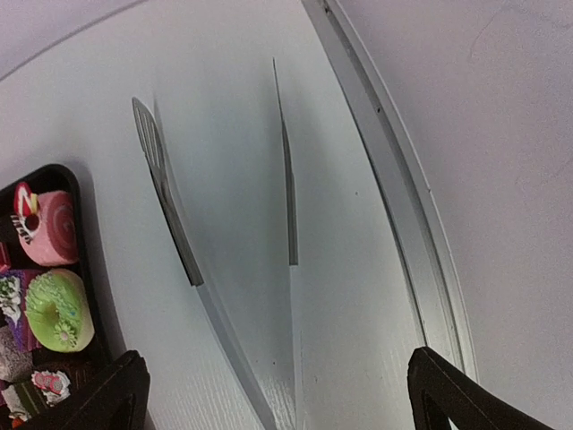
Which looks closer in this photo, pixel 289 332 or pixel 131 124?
pixel 289 332

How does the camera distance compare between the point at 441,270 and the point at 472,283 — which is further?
the point at 441,270

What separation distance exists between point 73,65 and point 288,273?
12.40 inches

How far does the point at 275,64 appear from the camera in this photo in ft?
0.804

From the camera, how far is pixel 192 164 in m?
0.230

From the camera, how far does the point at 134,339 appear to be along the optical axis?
0.207m

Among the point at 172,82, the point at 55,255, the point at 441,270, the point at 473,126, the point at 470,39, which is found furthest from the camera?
the point at 172,82

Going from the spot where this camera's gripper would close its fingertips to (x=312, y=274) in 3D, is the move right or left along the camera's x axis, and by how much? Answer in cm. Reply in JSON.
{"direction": "right", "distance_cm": 2.3}

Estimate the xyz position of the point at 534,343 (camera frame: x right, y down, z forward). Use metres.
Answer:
(0.159, 0.080, 0.135)

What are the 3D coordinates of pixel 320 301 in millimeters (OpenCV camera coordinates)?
(28, 60, 208)

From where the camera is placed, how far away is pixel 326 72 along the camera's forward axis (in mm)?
241

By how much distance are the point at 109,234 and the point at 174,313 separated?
8.4 centimetres

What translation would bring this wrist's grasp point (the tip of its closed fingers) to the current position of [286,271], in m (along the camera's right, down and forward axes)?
(0.005, -0.013, 0.119)

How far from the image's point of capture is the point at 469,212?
0.188 meters

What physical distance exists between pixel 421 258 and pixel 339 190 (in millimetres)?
84

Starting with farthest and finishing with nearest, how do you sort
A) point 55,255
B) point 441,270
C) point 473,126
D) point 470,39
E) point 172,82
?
1. point 172,82
2. point 441,270
3. point 55,255
4. point 473,126
5. point 470,39

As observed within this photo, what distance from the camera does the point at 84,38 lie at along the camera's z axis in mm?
267

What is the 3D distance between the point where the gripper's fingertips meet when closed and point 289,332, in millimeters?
116

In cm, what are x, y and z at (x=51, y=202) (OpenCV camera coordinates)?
(-17.3, -1.0, 18.9)

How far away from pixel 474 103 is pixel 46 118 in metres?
0.377

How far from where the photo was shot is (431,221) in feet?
0.752

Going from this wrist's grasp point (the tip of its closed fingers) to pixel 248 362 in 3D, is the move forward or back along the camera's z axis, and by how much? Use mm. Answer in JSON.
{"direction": "forward", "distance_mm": 108}

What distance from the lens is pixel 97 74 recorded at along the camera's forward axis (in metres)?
0.254

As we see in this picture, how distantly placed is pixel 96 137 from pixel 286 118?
173mm

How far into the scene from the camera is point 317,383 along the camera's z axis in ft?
0.646

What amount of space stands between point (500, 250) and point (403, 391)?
12.4 centimetres

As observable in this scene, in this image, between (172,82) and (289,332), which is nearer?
(289,332)
